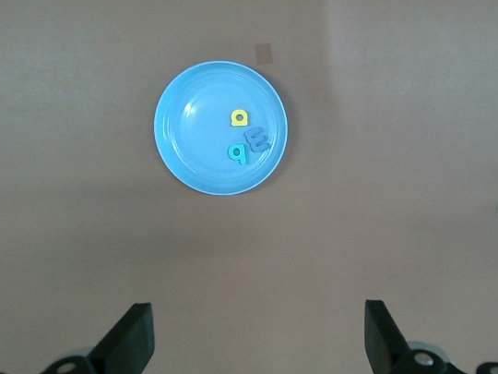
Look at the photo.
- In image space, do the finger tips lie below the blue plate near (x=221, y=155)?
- Yes.
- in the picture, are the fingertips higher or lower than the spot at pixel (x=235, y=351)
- The fingertips are higher in the picture.
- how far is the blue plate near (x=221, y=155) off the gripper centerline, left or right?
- Something like 0.085 m to the left.
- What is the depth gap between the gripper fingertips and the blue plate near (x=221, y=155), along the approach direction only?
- Roughly 0.394 m.
